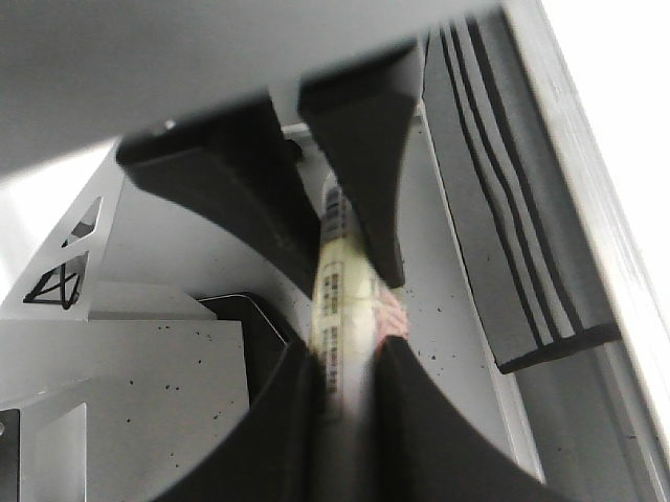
Question: Compute the depth of the spot at (158, 232) in camera coordinates. Report lengths in meters.
Answer: Maybe 1.167 metres.

Question: Tell me which of the spot at (172, 302) and the spot at (208, 279) is more distant from the lens.
Answer: I think the spot at (208, 279).

Question: Distance of the spot at (172, 302) relative to the spot at (563, 162), in meters?
Answer: roughly 0.707 metres

